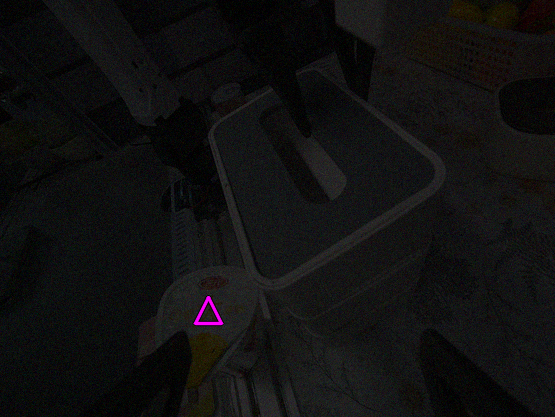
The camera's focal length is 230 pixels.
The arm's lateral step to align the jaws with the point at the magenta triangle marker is 8.7 centimetres left.
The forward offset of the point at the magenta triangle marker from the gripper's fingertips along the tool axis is 8.7 centimetres.
